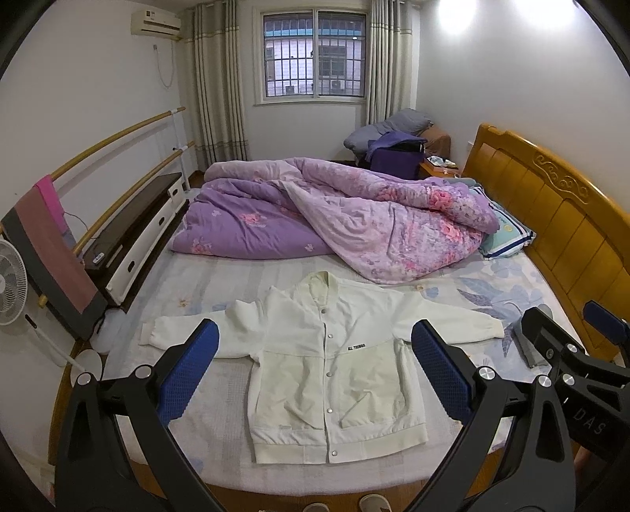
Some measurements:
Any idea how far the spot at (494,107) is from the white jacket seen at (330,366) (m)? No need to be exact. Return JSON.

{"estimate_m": 2.1}

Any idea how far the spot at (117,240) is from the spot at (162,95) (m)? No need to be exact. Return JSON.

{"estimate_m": 1.8}

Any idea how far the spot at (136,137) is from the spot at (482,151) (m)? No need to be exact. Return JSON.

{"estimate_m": 3.0}

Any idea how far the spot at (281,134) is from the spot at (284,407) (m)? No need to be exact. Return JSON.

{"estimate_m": 3.0}

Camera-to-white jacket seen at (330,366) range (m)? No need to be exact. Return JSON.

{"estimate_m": 0.6}

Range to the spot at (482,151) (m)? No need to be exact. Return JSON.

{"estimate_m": 1.4}

